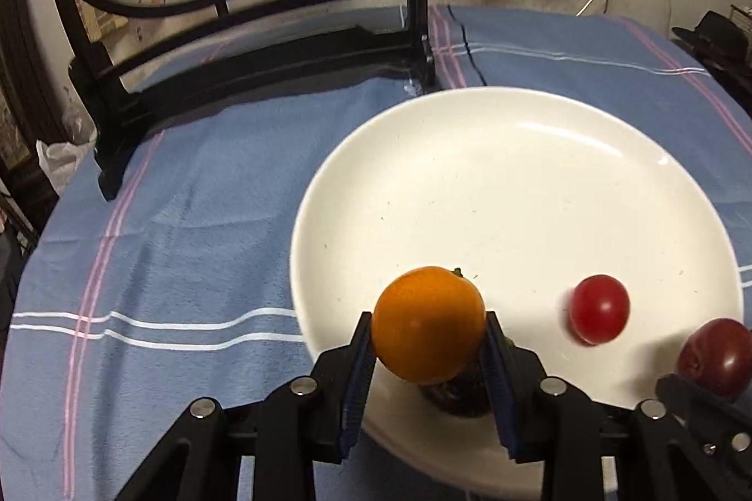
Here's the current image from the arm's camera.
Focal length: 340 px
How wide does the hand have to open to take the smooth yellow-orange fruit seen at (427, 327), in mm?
35 millimetres.
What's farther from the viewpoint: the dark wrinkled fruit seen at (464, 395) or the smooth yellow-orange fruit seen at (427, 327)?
The dark wrinkled fruit.
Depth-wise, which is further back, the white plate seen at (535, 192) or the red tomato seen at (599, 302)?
The white plate.
